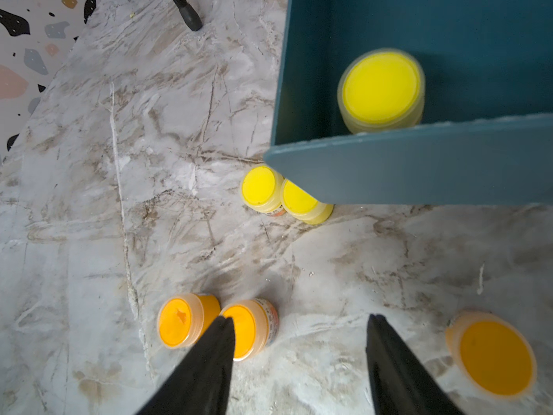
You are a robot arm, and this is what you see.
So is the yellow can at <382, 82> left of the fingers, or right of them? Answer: right
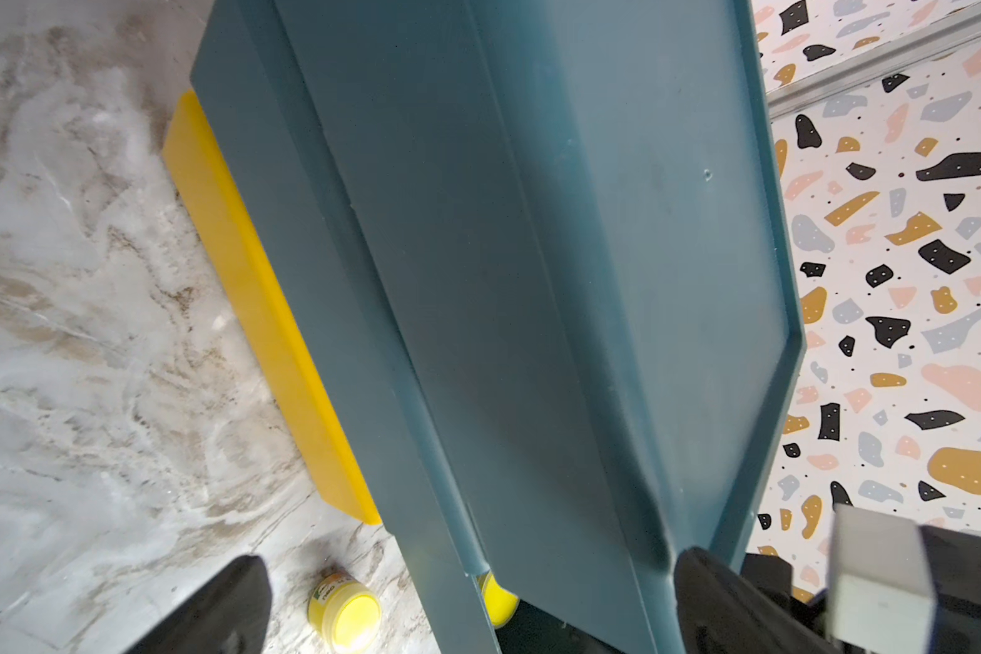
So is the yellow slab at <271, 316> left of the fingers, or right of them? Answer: left
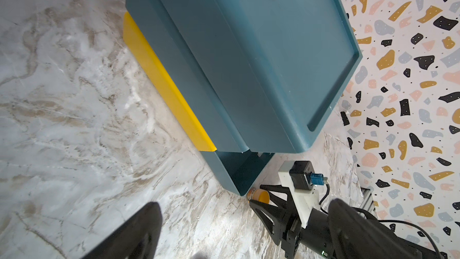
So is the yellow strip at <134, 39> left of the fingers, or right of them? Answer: left
